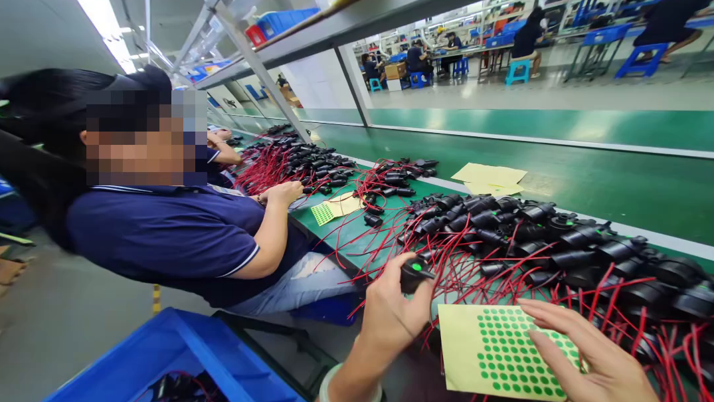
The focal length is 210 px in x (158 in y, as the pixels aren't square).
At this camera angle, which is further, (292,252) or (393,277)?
(292,252)

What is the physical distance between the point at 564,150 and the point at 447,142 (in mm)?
483

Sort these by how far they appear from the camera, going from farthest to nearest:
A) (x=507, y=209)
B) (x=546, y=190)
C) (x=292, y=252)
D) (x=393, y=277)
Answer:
1. (x=292, y=252)
2. (x=546, y=190)
3. (x=507, y=209)
4. (x=393, y=277)

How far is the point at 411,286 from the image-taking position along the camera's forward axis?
0.239 metres

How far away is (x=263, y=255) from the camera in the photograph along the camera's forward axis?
536 mm

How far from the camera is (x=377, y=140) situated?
142.7 cm

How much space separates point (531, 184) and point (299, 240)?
0.814 metres

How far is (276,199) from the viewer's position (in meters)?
0.635

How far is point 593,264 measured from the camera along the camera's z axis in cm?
27.5

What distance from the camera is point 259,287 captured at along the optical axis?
69.7 cm

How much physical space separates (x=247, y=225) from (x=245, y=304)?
14.64 inches

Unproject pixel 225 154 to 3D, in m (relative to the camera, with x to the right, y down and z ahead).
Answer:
(-0.770, -0.374, 1.376)

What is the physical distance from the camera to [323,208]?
2.378 feet

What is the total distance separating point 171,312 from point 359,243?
543mm

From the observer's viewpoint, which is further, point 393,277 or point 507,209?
point 507,209

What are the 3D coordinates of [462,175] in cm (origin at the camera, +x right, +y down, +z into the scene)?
(35.2, -11.3, 65.0)

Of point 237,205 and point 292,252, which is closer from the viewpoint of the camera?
point 237,205

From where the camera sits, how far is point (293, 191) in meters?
0.655

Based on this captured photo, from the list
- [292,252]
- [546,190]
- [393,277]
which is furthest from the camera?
[292,252]

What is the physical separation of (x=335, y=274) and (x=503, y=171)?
71.3cm

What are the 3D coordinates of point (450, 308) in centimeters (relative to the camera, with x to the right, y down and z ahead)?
(16.3, 24.9, 34.4)

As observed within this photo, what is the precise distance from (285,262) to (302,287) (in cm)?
12.2

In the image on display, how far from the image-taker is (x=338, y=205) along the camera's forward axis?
0.704 metres
